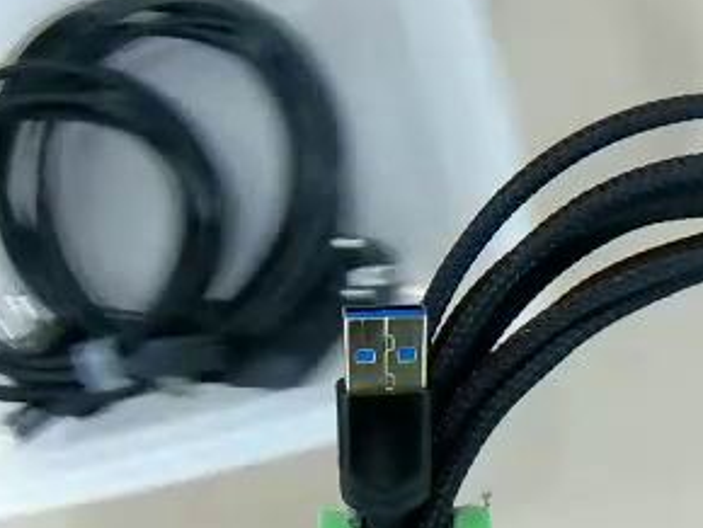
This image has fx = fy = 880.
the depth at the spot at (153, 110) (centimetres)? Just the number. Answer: 33.3
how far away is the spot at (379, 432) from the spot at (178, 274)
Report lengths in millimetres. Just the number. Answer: 215
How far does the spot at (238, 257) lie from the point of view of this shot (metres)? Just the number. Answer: 0.376
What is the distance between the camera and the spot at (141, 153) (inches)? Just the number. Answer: 14.8
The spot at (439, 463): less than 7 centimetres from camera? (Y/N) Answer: N.
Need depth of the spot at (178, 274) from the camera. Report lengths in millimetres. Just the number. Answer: 329
